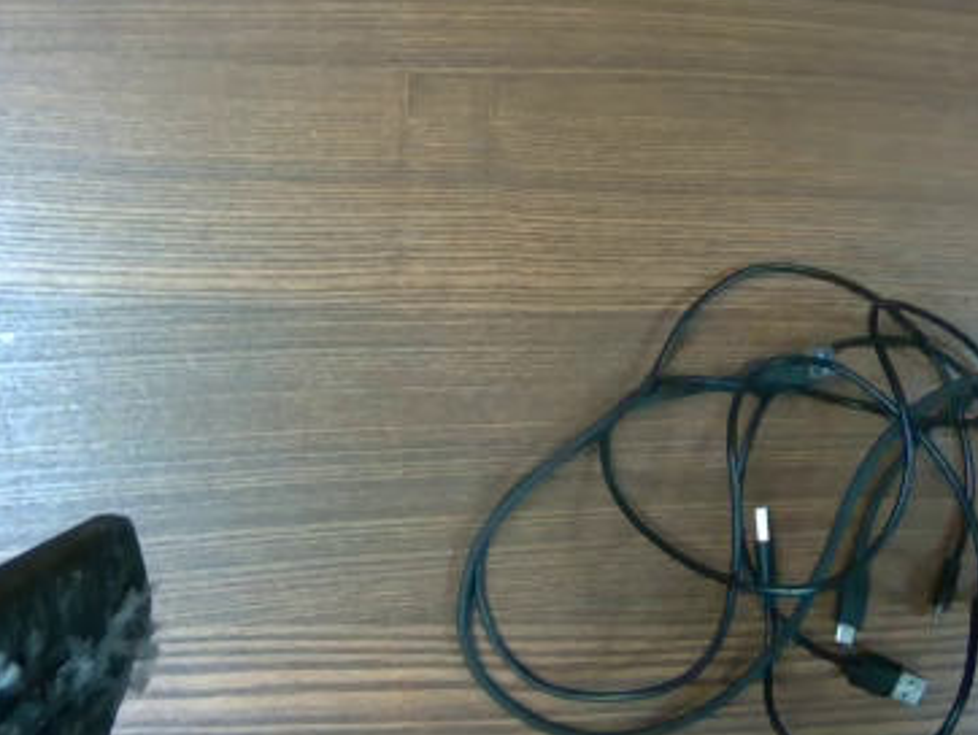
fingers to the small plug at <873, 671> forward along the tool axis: 0.169m
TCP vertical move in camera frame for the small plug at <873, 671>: down
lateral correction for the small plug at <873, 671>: right
